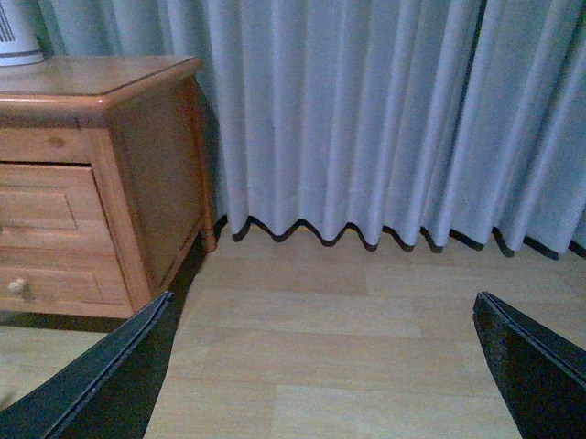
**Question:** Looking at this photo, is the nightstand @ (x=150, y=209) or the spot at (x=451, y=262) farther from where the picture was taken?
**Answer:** For the nightstand @ (x=150, y=209) versus the spot at (x=451, y=262), the deeper object is the spot at (x=451, y=262).

